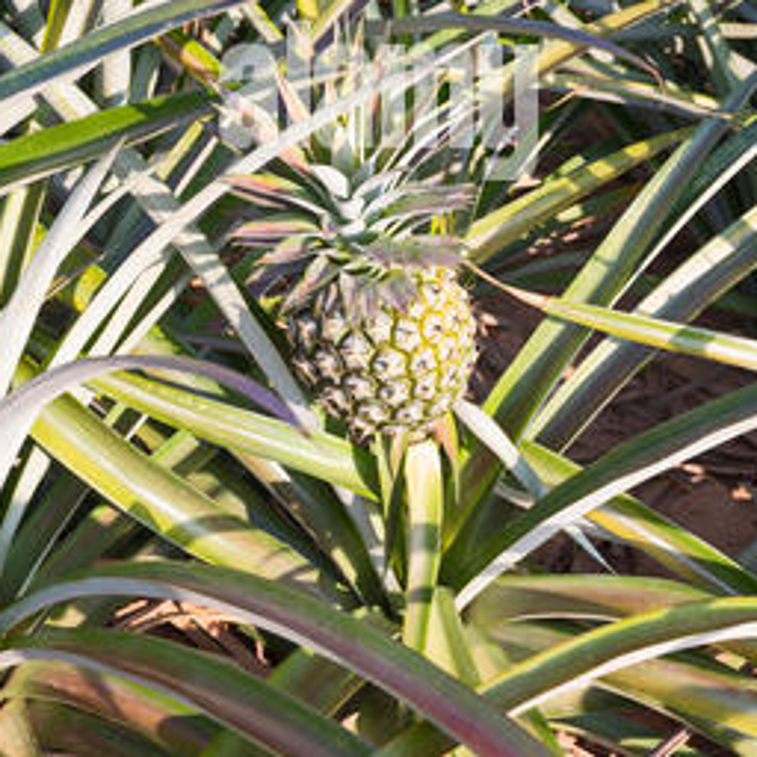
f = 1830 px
Operator: how wide would u say the pineapple at x=368, y=288 is
[metres] Number only.
Robot: 0.12
Operator: Test: the pineapple crown width greater than 0.27 m?
Robot: No
Operator: Work out how far the pineapple at x=368, y=288 is from the camera's viewpoint. [metres] Number only.
Robot: 1.20
Operator: From the camera, how far is the pineapple crown? [metres] Number only.
Robot: 1.20
